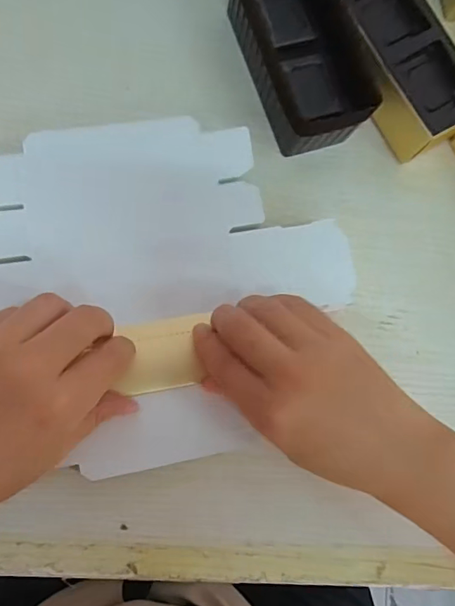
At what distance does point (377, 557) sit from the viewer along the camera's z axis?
277mm

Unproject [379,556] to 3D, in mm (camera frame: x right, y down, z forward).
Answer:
(92, 154, 277)

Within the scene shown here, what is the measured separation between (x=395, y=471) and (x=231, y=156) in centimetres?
19.6

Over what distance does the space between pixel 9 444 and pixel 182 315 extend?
0.12 m

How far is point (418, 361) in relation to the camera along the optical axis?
31.5 centimetres

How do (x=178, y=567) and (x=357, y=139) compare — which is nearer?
(x=178, y=567)

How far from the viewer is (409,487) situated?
22.2 centimetres

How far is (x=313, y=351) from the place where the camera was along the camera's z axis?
0.727ft

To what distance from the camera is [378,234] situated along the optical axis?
338 mm

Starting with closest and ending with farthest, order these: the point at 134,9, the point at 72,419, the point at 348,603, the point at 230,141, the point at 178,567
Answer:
the point at 72,419
the point at 178,567
the point at 230,141
the point at 134,9
the point at 348,603

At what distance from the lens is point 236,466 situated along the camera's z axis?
0.27 metres

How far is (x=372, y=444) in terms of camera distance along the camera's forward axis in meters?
0.22

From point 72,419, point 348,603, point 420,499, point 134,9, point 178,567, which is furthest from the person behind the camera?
point 348,603

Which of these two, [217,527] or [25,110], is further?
[25,110]

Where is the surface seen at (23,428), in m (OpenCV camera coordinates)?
(-0.081, 0.050, 0.180)

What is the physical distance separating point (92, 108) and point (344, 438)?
0.830 feet

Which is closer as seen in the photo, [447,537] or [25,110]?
[447,537]

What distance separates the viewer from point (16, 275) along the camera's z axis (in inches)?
10.09

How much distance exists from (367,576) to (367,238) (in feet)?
0.70

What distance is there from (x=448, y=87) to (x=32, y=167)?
10.58 inches

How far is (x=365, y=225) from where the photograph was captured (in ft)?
1.11

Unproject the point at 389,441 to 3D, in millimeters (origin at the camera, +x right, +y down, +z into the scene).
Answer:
(75, 65, 222)

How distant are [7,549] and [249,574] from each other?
13.6 cm
